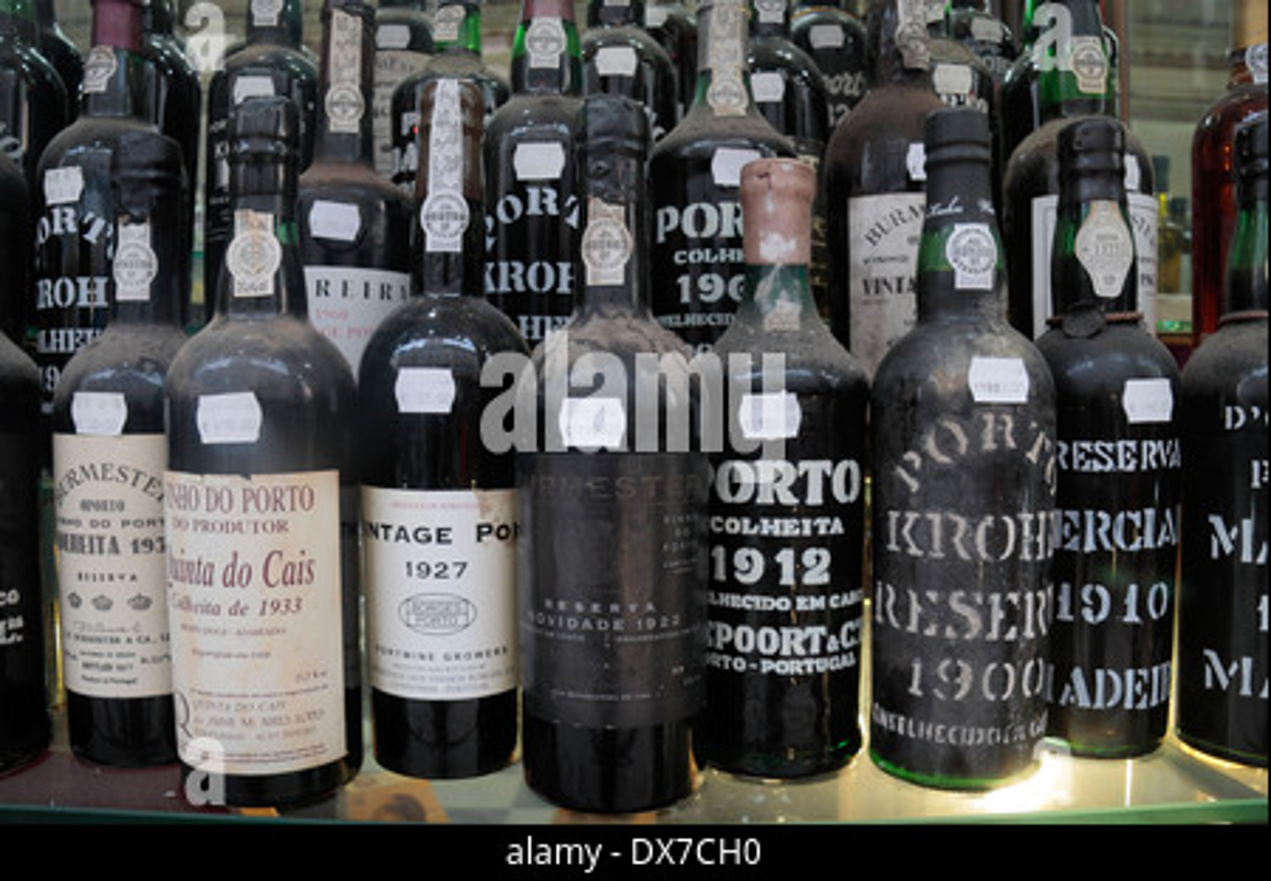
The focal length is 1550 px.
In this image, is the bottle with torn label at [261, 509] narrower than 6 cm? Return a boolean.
false
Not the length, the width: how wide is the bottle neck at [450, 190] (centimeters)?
2.9
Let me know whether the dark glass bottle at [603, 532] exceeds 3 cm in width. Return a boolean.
true
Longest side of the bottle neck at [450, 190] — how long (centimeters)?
9.4
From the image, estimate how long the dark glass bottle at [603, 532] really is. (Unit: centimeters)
29.2
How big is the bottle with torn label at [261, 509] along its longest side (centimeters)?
29.1
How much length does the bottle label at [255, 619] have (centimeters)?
12.2
